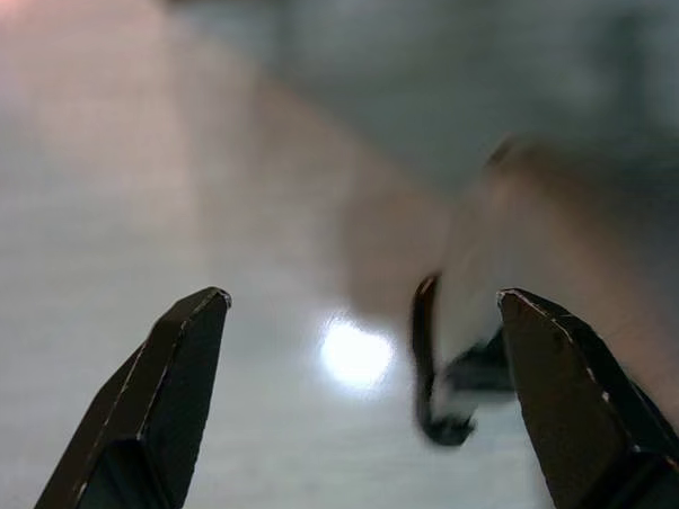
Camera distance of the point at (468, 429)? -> 0.524 m
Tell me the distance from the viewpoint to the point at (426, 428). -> 0.533 m
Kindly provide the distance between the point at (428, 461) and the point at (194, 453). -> 0.515 m
